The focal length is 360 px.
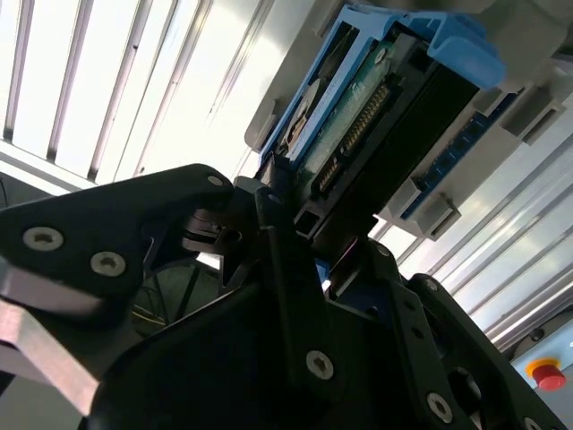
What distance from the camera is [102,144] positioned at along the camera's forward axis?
1.086ft

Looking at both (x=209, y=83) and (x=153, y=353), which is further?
(x=209, y=83)

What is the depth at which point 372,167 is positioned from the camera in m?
0.110

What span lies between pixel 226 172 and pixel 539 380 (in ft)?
1.347

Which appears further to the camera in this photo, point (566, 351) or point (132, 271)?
point (566, 351)

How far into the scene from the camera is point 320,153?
0.134 meters

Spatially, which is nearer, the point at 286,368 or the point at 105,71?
the point at 286,368

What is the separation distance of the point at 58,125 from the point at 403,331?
1.157 feet

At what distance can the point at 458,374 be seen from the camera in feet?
0.315

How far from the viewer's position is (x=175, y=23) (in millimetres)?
274

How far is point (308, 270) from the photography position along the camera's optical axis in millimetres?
88

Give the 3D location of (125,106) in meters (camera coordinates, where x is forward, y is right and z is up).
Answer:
(0.311, -0.140, 0.094)

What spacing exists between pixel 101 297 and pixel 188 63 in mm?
270

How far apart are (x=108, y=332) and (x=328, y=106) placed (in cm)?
11.5

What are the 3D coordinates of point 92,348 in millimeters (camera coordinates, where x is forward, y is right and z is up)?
(61, -33, -23)

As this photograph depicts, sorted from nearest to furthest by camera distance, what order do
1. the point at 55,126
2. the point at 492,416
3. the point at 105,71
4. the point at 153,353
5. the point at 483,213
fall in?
the point at 153,353 < the point at 492,416 < the point at 105,71 < the point at 55,126 < the point at 483,213

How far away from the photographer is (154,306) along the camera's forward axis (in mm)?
1507

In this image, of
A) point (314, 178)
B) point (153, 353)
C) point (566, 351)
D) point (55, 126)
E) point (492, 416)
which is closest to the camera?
point (153, 353)

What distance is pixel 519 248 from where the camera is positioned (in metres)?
0.367

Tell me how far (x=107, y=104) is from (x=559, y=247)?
46.2 cm

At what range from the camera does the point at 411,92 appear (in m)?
0.100

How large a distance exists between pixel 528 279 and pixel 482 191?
134 mm

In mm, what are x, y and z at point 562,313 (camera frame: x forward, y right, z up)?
(398, 315, -113)
